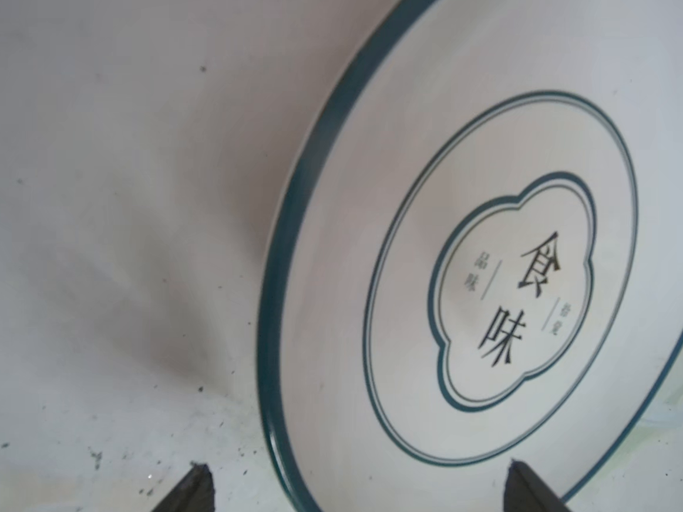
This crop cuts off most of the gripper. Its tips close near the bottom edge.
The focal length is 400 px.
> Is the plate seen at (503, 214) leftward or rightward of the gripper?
right
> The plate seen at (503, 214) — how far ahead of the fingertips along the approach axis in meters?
0.055
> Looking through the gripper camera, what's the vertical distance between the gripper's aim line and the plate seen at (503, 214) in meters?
up by 0.045
